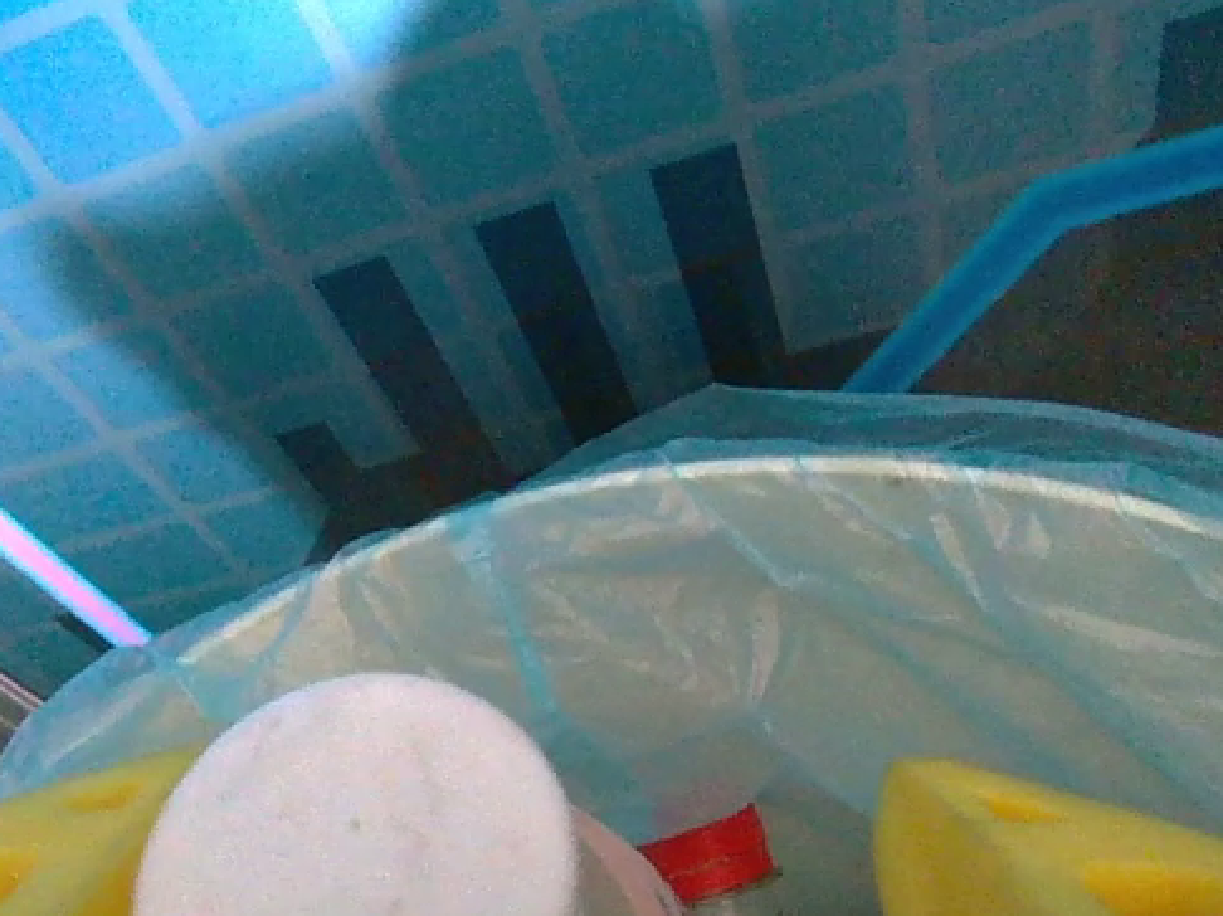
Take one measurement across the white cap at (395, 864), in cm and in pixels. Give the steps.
Real span ≈ 3.0 cm
Edges: (142, 864), (577, 864)
Apparent span = 577 − 142 = 435 px
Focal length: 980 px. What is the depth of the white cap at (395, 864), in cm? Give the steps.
Distance = focal length × real span ÷ apparent span = 980 × 3.0 ÷ 435 = 6.8 cm
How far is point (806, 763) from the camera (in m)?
0.154
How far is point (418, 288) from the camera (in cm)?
24.4
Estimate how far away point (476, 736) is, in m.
0.072
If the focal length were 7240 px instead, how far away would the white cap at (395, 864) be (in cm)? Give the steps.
Distance = focal length × real span ÷ apparent span = 7240 × 3.0 ÷ 435 = 49.9 cm
